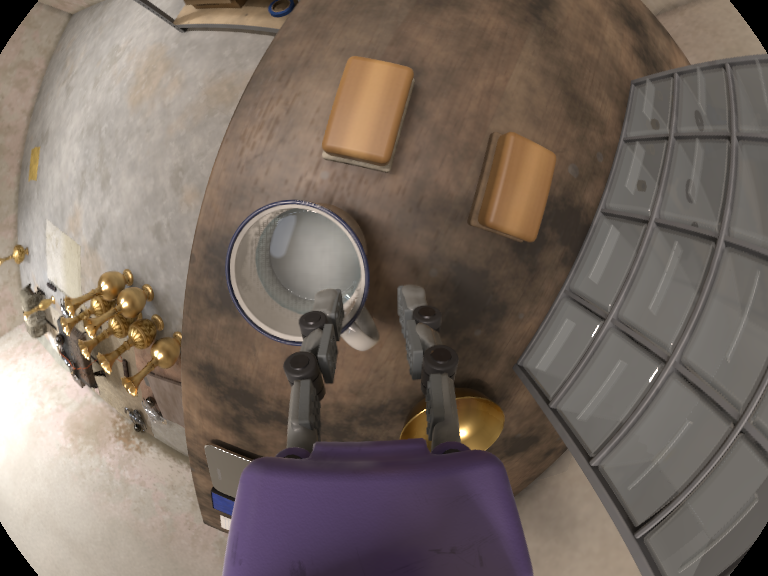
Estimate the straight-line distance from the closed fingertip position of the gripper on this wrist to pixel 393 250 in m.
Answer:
0.107

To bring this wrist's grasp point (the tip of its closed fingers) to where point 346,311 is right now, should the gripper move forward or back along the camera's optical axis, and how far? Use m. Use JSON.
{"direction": "forward", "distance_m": 0.042}

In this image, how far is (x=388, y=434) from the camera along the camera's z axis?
0.297m

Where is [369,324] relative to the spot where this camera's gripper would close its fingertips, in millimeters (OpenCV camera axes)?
(-4, 14, 73)

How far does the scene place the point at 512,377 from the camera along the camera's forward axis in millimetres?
277

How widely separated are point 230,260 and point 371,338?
0.103m

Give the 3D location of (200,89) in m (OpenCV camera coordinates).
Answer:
(-0.858, -0.928, 0.816)

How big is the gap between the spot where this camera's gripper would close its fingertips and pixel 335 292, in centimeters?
2.1

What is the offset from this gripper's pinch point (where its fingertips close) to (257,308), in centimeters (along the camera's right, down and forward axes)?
(-7.8, 0.0, 3.7)

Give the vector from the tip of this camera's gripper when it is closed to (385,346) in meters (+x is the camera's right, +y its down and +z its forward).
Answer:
(0.008, 0.042, 0.125)

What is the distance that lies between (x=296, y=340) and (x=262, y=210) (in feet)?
0.268

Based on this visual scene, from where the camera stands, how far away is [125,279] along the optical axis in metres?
1.028

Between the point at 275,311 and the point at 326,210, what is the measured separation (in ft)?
0.284

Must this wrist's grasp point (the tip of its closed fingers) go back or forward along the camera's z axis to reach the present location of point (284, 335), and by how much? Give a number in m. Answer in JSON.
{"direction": "forward", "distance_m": 0.033}

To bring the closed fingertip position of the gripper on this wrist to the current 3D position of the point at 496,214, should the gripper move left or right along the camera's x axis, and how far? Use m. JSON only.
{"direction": "right", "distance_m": 0.089}

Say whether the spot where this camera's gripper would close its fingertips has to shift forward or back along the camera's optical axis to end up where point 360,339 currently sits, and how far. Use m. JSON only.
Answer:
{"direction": "forward", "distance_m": 0.041}

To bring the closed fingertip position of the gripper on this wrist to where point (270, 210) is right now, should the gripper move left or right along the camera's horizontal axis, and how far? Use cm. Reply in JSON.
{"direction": "left", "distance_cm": 5.7}

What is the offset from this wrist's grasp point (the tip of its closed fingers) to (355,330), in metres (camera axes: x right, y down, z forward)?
(-0.011, 0.013, 0.039)

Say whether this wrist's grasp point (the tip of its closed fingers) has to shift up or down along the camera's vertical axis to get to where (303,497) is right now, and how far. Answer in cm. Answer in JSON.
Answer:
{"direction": "down", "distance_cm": 2.8}

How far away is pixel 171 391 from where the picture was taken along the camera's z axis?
1.280m
